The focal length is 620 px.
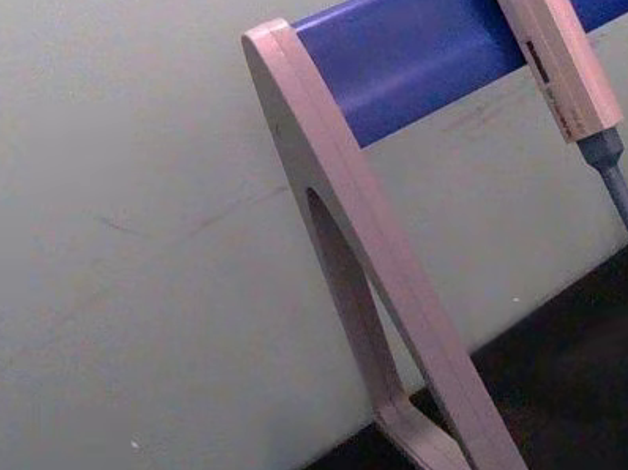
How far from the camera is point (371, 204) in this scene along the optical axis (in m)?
0.284

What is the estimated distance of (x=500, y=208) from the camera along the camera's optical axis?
19.09 inches

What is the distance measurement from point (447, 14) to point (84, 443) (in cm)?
36.0

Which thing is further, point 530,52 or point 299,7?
point 299,7

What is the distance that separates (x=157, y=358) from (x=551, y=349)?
0.913 ft

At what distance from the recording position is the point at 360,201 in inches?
11.13

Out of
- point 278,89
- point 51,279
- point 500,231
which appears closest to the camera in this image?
point 278,89

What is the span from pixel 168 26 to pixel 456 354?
10.55 inches

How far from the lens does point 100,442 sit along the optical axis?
44.0 centimetres

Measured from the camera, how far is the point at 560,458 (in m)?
0.368

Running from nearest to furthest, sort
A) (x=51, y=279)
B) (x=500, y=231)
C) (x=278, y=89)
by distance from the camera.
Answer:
(x=278, y=89) < (x=51, y=279) < (x=500, y=231)

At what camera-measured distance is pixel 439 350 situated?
11.40 inches

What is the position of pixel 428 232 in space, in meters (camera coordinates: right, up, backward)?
(0.087, 0.002, -0.471)

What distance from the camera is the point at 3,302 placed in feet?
1.323

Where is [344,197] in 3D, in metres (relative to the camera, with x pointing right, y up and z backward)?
(0.014, 0.017, -0.282)

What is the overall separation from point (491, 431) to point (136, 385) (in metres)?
0.250

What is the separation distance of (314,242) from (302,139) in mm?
89

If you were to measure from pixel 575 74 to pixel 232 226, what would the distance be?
250 mm

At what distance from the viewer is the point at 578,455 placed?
365mm

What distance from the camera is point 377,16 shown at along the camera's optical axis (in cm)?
28.3

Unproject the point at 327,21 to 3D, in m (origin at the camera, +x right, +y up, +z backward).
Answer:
(0.006, 0.099, -0.279)

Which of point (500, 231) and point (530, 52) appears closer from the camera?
point (530, 52)

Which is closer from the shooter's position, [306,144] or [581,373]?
[306,144]
